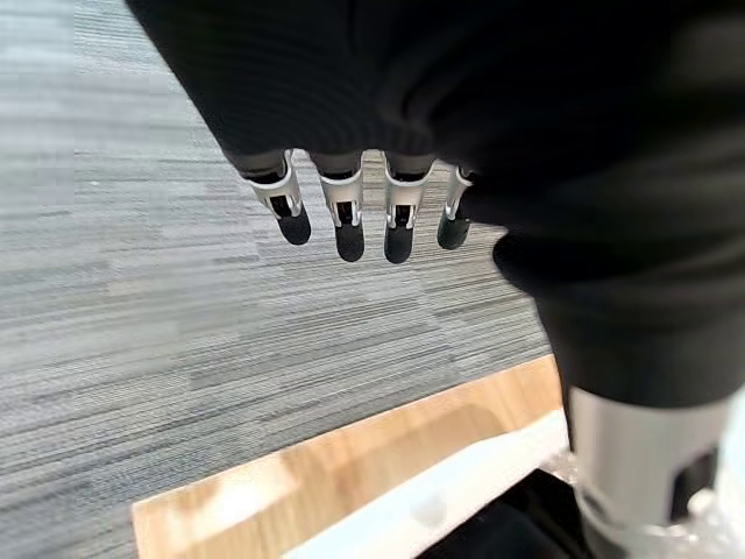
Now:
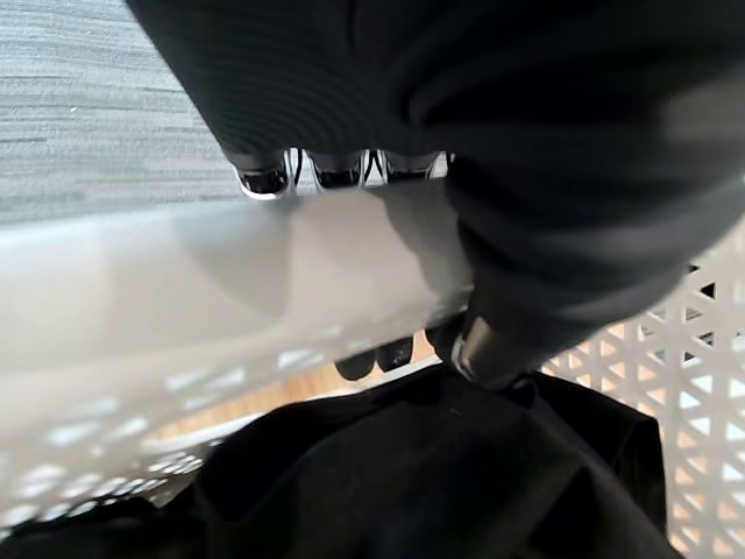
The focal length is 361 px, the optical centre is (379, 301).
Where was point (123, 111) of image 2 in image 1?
[142, 182]
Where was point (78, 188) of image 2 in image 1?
[102, 257]
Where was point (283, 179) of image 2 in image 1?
on the gripper
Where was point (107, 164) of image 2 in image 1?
[129, 234]
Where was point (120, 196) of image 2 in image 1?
[142, 263]
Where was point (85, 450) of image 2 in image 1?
out of view
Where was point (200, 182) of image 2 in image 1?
[214, 246]
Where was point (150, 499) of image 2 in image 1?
out of view
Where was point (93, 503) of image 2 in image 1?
out of view
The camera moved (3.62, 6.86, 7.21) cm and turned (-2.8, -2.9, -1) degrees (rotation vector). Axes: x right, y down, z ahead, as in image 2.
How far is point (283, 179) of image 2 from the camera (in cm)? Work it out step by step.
Same point in image 1: it moves with the camera, so can't triangulate
Depth ≈ 11.4 cm
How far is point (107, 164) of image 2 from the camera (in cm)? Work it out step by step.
Same point in image 1: (129, 234)
Lens distortion: small
Without the rotation = (129, 234) rotated by (2.8, 2.9, 1) degrees = (154, 214)
Shift in y = 214 - 164 = 50 px
Pixels from centre = 214 - 301 = -87 px
Depth = (focal length * move down - pixels from centre * move ahead) / shift = (361 * 6.86 - (-87) * 7.21) / 50 = (2476.46 - (-627.27)) / 50 = 3103.73 / 50 = 62.1 cm
